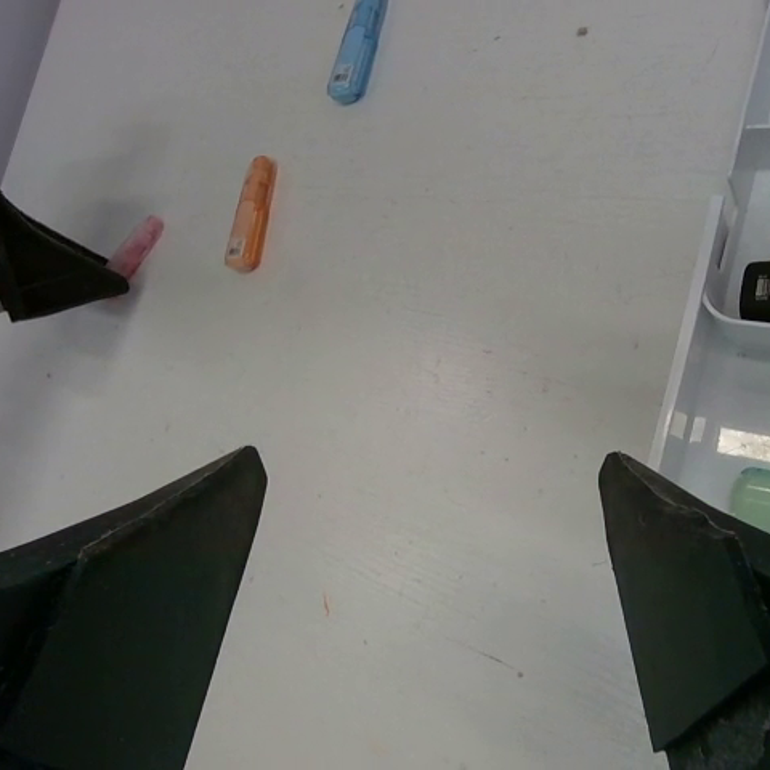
Give the lateral move that would center the gripper on the slim translucent orange plastic highlighter located at (244,249). Round it. left: 6 inches
depth of the slim translucent orange plastic highlighter located at (244,249)
Round it. 17 inches
After going 26 inches forward, am I still short of the blue highlighter located at (352,71)? no
